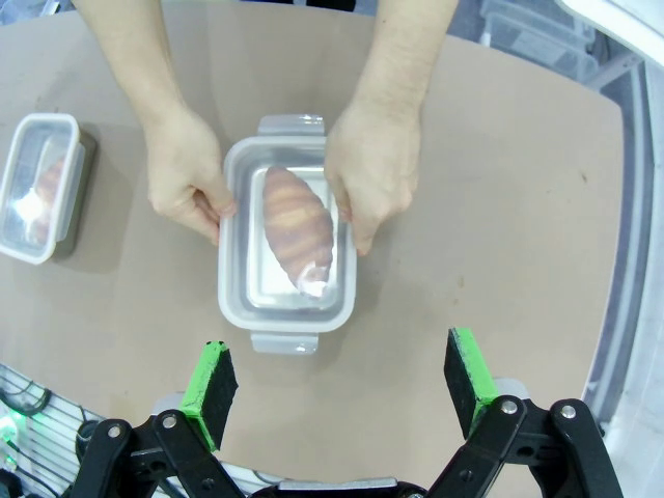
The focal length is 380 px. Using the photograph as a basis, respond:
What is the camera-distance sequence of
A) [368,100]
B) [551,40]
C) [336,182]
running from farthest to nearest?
1. [551,40]
2. [336,182]
3. [368,100]

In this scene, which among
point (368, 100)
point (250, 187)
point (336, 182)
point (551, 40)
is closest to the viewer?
point (368, 100)

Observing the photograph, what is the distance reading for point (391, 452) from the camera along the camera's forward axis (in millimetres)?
414

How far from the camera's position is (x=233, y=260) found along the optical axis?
377 mm

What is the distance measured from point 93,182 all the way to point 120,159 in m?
0.050

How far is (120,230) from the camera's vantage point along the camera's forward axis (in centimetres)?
42.0

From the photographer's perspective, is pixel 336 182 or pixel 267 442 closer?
pixel 336 182

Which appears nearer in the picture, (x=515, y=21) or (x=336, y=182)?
(x=336, y=182)

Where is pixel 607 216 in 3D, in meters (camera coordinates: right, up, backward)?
(0.372, 0.055, -0.414)

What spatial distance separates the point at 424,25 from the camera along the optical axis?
0.800ft

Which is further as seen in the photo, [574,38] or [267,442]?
[574,38]

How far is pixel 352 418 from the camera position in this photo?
1.361 ft

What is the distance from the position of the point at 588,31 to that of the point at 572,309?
1575 mm

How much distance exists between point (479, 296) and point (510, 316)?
0.164ft

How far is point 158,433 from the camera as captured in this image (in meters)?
0.084

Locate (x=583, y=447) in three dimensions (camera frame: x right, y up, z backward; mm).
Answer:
(61, -46, -69)

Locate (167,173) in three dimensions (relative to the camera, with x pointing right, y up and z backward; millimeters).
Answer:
(-140, 71, -294)

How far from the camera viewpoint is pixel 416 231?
0.416 meters

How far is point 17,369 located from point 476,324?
66.9 centimetres

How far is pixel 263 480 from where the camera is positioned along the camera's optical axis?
0.541 m

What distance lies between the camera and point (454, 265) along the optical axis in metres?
0.415

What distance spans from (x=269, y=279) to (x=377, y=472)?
273mm

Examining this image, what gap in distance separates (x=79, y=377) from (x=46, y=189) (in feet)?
0.840
